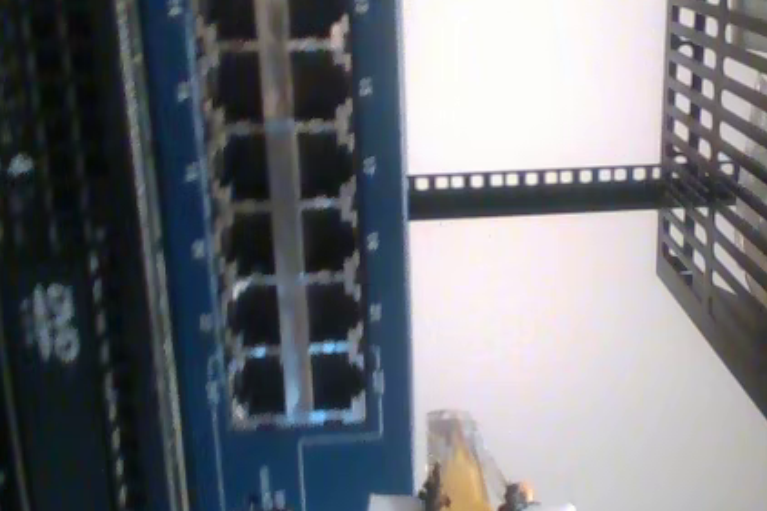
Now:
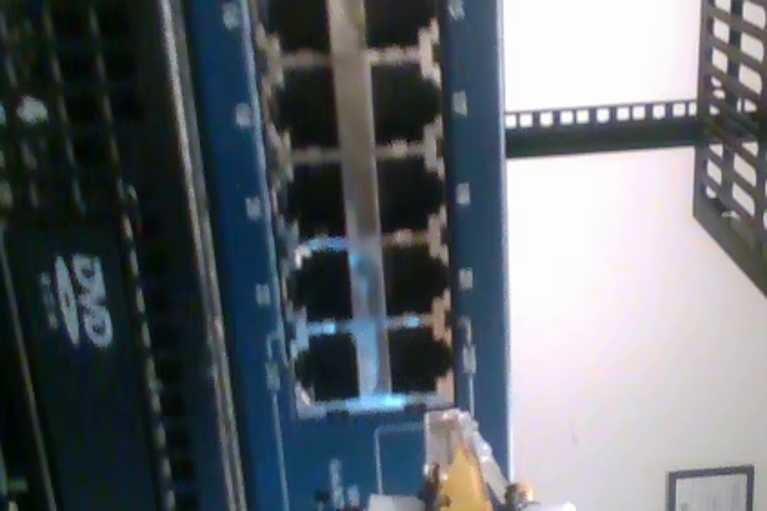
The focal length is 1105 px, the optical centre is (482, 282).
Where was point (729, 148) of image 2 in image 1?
[689, 212]
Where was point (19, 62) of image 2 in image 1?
[13, 125]
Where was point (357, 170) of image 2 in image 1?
[284, 219]
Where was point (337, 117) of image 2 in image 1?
[268, 175]
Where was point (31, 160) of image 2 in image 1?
[18, 206]
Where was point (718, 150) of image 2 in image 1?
[680, 213]
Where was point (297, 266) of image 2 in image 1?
[234, 298]
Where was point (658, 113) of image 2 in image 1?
[637, 177]
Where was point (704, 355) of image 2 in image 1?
[699, 417]
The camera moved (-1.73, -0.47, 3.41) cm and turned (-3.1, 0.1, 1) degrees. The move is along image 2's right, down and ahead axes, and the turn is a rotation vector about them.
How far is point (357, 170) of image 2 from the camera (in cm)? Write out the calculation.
In image 1: (284, 219)
Lens distortion: small
Without the rotation = (284, 219) rotated by (3.1, -0.1, -1) degrees = (280, 162)
Disparity in x = 280 - 357 = -77 px
Pixels from centre = 280 - 482 = -202 px
Depth = (focal length * move right - pixels from centre * move ahead) / disparity = (1105 * (-1.73) - (-202) * 3.41) / (-77) = (-1911.65 - (-688.82)) / (-77) = -1222.83 / (-77) = 15.9 cm
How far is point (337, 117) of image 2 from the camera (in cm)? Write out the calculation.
In image 1: (268, 175)
Lens distortion: small
Without the rotation = (268, 175) rotated by (3.1, -0.1, -1) degrees = (262, 118)
Disparity in x = 262 - 337 = -75 px
Pixels from centre = 262 - 482 = -220 px
Depth = (focal length * move right - pixels from centre * move ahead) / disparity = (1105 * (-1.73) - (-220) * 3.41) / (-75) = (-1911.65 - (-750.2)) / (-75) = -1161.45 / (-75) = 15.5 cm
